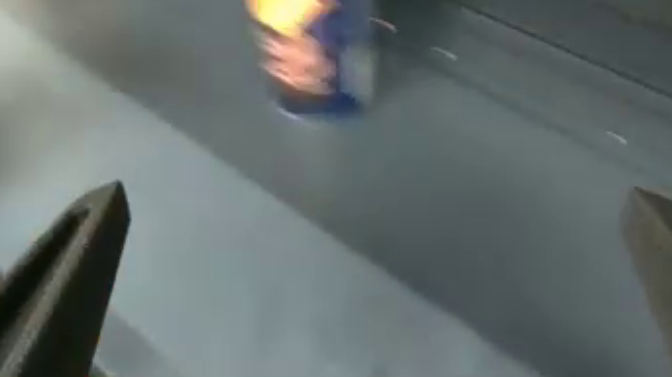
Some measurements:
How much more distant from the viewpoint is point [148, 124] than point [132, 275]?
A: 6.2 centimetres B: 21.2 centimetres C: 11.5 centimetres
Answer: A
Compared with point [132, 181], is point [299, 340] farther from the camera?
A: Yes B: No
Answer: B
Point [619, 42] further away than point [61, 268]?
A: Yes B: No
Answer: A
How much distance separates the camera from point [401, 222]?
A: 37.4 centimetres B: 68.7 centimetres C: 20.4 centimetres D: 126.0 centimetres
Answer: A
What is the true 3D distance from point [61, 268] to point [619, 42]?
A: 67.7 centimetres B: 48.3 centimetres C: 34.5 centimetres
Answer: C
